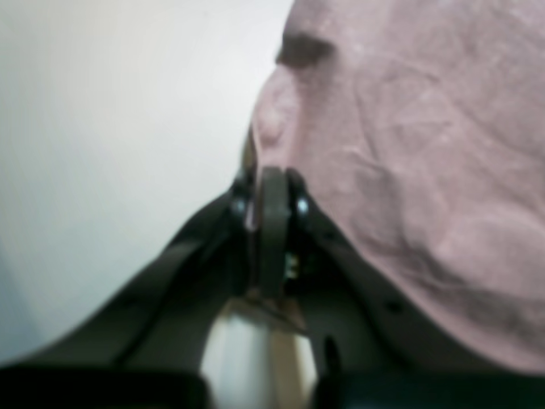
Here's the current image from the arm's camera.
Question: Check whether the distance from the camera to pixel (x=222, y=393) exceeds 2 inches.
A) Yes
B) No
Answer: A

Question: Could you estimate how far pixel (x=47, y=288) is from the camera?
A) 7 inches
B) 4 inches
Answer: B

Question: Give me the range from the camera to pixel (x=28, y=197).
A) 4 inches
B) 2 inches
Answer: A

